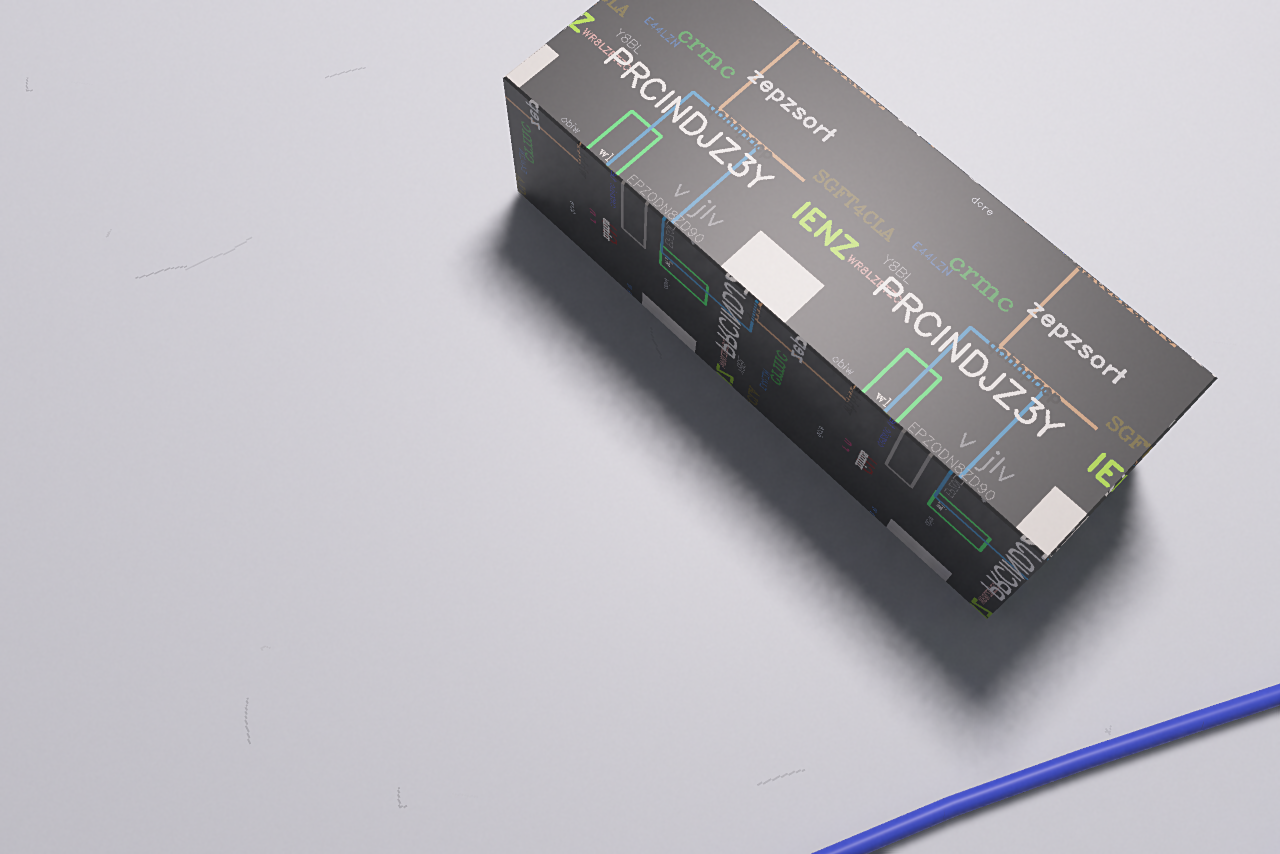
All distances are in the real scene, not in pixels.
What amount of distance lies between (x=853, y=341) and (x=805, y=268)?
2.5cm

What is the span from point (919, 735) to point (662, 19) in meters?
0.22

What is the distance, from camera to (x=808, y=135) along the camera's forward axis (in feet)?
1.32

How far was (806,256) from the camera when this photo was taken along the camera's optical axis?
1.276 ft

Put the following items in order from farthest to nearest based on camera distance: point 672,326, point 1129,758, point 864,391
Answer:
point 672,326, point 1129,758, point 864,391

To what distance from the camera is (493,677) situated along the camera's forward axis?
0.41 metres

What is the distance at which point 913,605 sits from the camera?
42.1cm

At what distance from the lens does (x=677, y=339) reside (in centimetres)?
45.1

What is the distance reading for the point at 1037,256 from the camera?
1.279 feet

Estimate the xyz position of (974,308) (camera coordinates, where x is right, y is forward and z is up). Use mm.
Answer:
(91, 384, 32)

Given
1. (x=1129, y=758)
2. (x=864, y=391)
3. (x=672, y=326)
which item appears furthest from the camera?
(x=672, y=326)

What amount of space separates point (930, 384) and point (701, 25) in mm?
129

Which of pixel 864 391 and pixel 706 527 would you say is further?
pixel 706 527

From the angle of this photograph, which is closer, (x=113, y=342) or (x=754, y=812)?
(x=754, y=812)

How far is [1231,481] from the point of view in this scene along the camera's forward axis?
436 mm

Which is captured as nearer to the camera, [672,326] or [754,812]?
[754,812]

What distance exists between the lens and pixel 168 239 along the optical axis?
46.2 centimetres

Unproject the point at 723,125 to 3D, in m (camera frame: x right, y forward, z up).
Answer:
(0.024, 0.404, 0.087)

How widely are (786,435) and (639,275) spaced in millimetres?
68

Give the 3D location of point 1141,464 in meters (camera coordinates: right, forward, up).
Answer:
(0.156, 0.438, -0.012)

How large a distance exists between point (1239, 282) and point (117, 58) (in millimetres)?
387

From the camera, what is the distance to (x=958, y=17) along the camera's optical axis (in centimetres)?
49.8

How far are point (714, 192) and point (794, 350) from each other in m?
0.05
